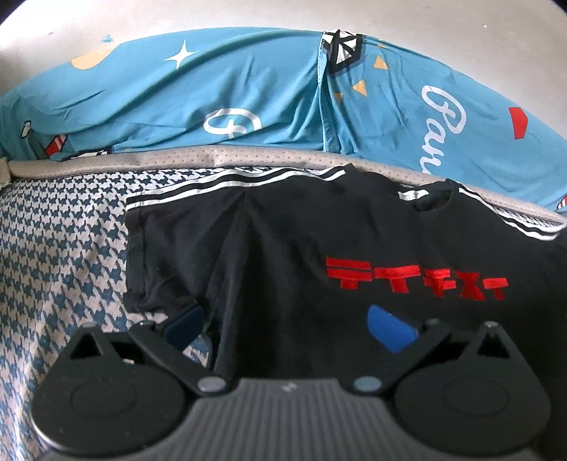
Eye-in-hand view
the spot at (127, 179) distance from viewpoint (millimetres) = 280
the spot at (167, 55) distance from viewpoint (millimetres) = 249
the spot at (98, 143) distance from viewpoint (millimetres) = 297
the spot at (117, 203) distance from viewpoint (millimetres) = 252
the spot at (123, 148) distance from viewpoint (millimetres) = 306
